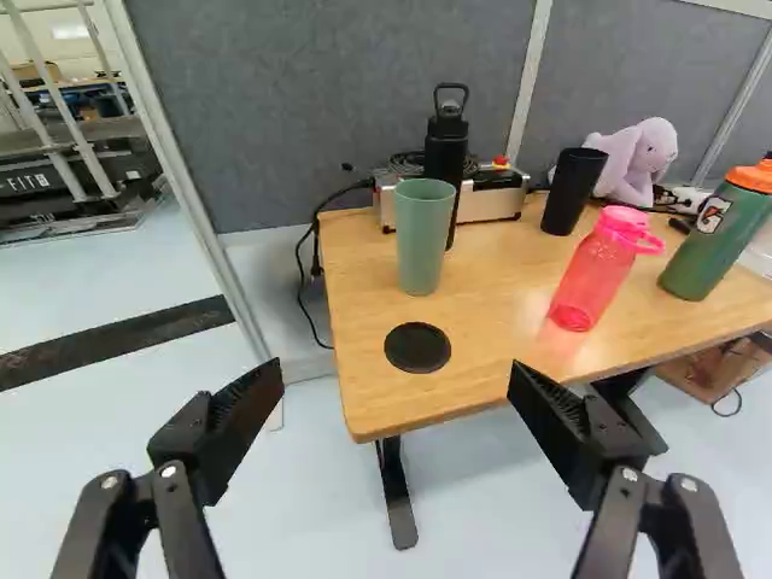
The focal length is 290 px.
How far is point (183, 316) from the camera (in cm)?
141.3
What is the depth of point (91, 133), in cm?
207.6
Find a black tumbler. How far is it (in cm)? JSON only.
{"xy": [580, 165], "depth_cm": 55.3}
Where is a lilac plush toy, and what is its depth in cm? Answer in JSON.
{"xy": [642, 151], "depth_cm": 67.0}
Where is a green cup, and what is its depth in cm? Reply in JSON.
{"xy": [419, 272], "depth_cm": 45.2}
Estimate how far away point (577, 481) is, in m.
0.115
